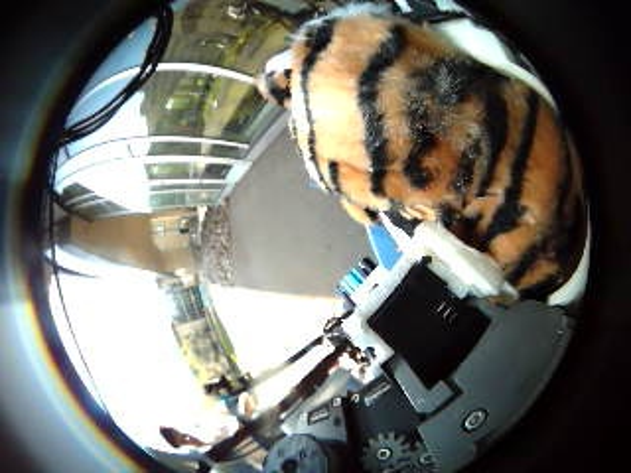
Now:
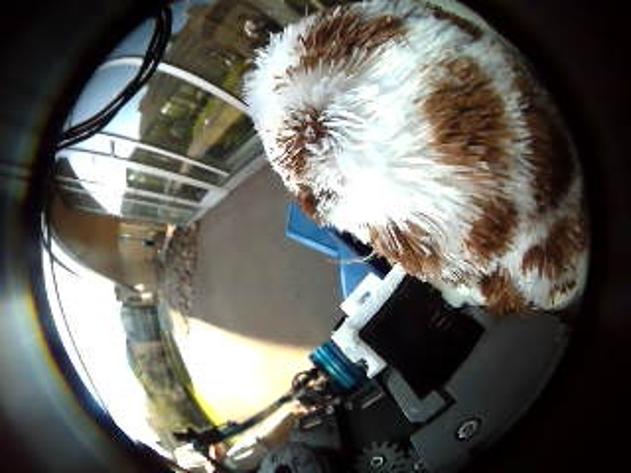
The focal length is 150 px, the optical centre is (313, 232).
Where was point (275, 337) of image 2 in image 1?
[309, 291]
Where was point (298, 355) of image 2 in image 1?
[330, 302]
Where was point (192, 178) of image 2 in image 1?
[214, 157]
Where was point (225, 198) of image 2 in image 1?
[249, 169]
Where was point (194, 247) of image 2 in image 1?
[226, 222]
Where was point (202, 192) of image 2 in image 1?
[226, 168]
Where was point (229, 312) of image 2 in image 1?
[267, 274]
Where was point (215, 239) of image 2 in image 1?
[246, 210]
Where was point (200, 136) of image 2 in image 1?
[212, 119]
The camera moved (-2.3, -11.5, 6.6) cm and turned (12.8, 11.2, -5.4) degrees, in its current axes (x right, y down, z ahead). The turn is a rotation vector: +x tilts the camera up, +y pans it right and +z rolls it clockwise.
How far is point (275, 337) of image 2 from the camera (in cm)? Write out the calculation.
In image 1: (309, 291)
Lens distortion: too large to triangulate
Depth by eye ≈ 142.3 cm
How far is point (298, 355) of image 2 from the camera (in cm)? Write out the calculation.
In image 1: (330, 302)
Lens distortion: too large to triangulate
Depth by eye ≈ 122.7 cm
